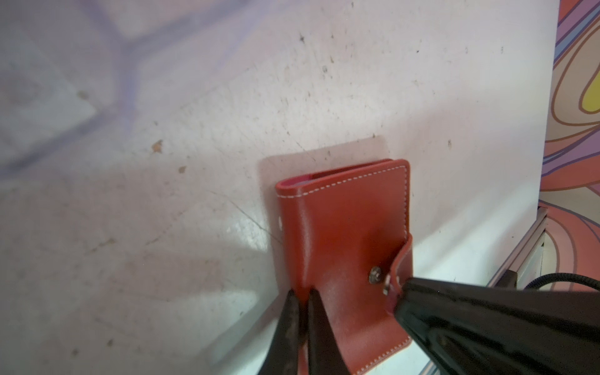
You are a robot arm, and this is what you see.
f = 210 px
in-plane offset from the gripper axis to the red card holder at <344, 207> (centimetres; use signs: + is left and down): [-1.9, -3.8]
